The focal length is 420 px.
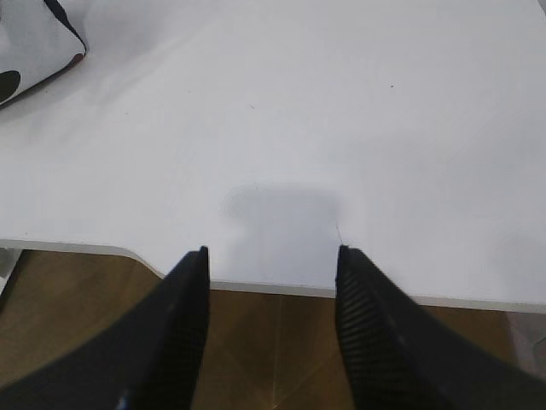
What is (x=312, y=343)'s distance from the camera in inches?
44.85

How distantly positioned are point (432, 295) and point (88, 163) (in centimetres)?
33.1

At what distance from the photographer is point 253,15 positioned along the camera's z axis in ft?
1.794

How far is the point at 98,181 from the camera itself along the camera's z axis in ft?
1.295

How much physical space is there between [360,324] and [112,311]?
4.071 ft

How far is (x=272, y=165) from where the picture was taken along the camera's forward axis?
40.4 cm

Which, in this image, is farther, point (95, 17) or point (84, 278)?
point (84, 278)

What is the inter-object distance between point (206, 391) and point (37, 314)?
1.758 ft

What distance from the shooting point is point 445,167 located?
0.399 meters

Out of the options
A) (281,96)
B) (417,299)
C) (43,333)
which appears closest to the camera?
(417,299)

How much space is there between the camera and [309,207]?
376 millimetres

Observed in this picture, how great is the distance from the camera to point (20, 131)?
0.433 metres

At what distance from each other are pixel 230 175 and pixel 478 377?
0.345 meters

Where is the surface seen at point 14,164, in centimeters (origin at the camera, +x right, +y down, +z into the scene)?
(-25.1, -2.4, 40.8)

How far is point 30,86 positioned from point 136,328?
18.58 inches

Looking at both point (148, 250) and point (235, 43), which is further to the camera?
point (235, 43)

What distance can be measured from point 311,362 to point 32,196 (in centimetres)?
91.2

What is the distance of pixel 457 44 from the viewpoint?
50.6 centimetres

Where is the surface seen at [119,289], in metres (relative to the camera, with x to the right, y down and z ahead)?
(-0.456, 0.292, 1.233)

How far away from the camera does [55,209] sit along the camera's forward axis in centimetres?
37.7

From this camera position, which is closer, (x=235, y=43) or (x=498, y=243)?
(x=498, y=243)

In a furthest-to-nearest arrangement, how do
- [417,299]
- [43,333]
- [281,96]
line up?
[43,333] > [281,96] > [417,299]

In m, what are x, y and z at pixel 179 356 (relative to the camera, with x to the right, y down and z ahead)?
(-0.020, 0.035, 0.089)
